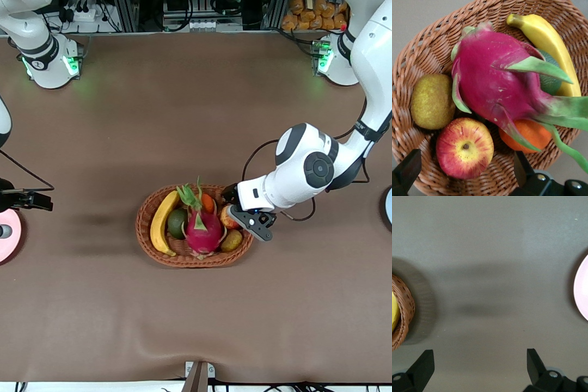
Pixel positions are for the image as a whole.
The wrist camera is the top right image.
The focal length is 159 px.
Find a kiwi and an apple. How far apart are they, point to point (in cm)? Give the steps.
Kiwi: at (432, 101), depth: about 17.3 cm
Apple: at (465, 148), depth: about 17.1 cm
Difference in the image plane: about 6.2 cm
Depth difference = 17.3 - 17.1 = 0.2 cm
Distance = sqrt(difference in the image plane^2 + depth difference^2) = sqrt(6.2^2 + 0.2^2) = 6.2 cm
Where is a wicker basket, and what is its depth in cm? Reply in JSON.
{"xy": [407, 134], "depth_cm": 17.1}
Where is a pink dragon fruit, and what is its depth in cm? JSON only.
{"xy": [497, 81], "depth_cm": 15.7}
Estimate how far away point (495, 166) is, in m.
0.228
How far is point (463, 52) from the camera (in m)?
0.176
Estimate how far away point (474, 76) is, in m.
0.164
